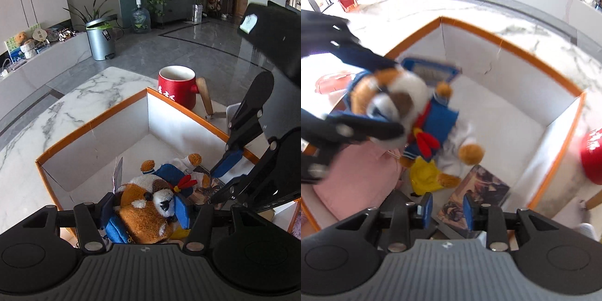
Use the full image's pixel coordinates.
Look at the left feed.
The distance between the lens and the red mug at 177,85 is 0.328 metres.
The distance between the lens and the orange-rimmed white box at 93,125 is 0.235 metres.
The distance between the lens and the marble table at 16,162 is 0.328 metres.
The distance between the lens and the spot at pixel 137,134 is 0.330 metres.
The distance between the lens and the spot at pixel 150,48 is 1.633 metres.
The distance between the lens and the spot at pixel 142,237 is 0.115 metres.
